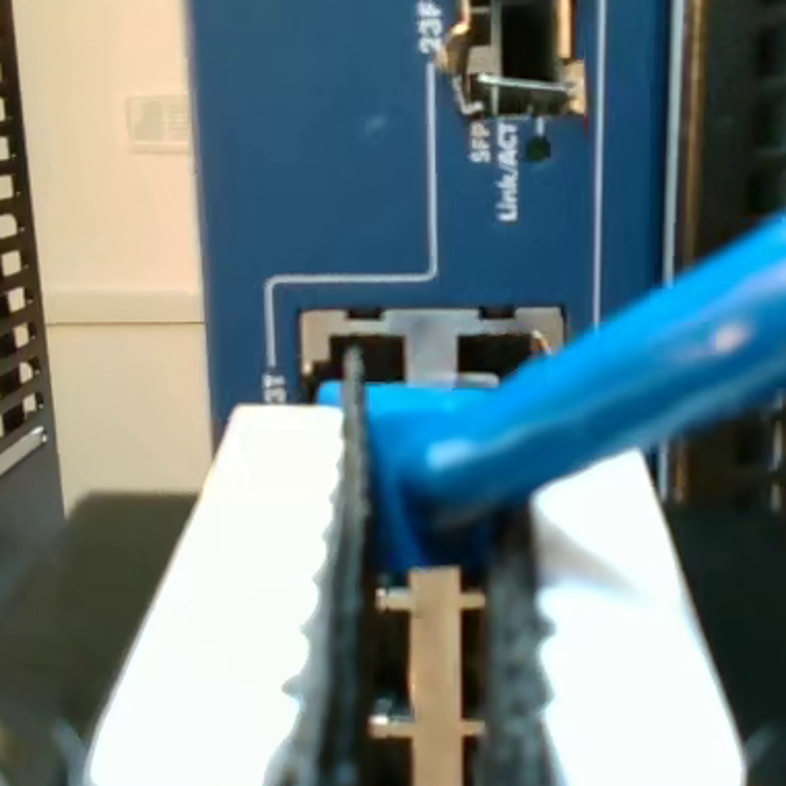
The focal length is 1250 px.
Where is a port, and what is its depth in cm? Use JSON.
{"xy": [508, 50], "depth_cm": 11.5}
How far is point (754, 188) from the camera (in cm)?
11.0
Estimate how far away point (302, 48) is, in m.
0.115
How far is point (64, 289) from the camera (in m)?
2.316
